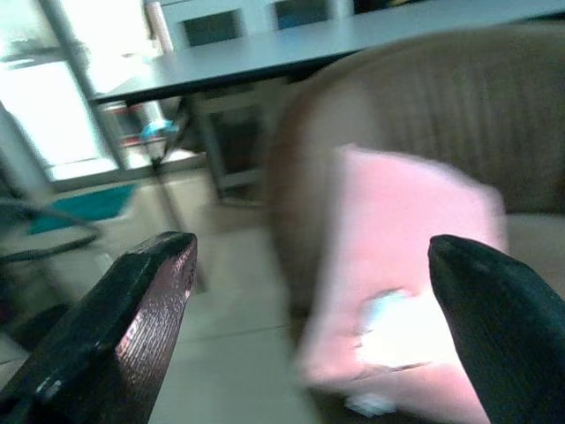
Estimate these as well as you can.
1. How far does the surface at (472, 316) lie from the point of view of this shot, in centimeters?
8.1 cm or so.
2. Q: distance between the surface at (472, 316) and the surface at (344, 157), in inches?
That's roughly 21.4 in.
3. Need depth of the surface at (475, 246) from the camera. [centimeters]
Maybe 8.8 cm.
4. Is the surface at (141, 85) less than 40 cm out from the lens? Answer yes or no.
no
